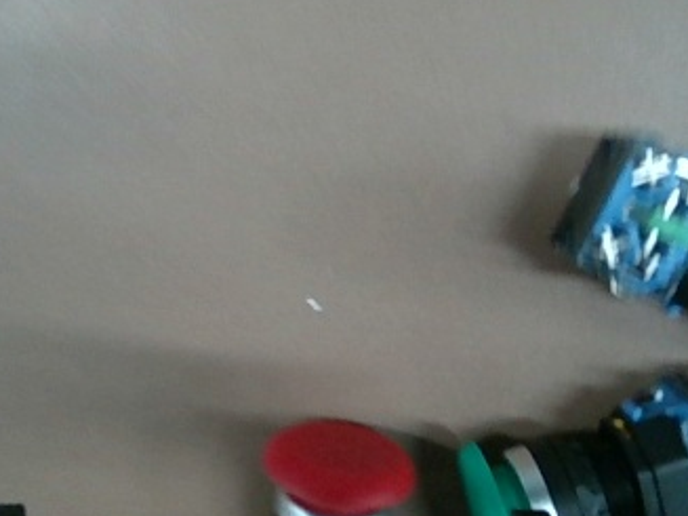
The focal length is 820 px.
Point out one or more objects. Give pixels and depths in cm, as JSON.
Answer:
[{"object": "red-capped button", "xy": [329, 472], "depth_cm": 20.1}]

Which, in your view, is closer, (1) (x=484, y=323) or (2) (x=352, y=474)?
(2) (x=352, y=474)

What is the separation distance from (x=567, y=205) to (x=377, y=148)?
0.05 metres

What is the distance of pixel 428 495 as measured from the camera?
0.23 meters

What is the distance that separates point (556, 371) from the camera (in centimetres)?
22.4

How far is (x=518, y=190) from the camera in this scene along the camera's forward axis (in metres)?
0.22

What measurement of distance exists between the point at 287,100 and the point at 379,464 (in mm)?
96

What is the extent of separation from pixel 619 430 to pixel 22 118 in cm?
17.4

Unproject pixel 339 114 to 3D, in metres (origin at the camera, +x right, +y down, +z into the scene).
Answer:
(-0.001, -0.037, 0.212)

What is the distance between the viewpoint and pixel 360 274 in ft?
0.72

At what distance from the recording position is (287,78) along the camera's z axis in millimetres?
210

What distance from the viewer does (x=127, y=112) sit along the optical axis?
0.21 metres

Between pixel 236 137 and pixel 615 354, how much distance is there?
11.7cm

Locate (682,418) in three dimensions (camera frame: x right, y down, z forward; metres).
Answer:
(0.083, 0.039, 0.203)

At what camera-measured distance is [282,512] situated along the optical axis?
204 mm

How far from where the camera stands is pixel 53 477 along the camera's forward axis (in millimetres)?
229

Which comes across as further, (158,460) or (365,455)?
(158,460)
